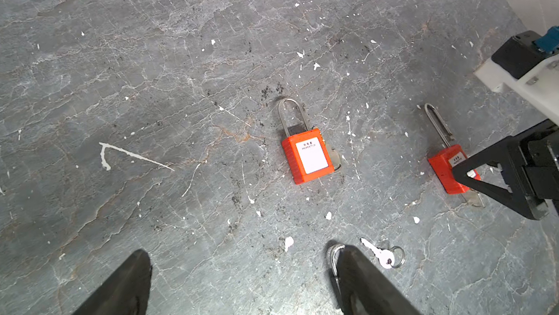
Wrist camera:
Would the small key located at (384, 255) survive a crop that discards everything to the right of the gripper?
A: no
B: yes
A
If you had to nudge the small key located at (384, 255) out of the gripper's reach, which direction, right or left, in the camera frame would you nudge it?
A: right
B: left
A
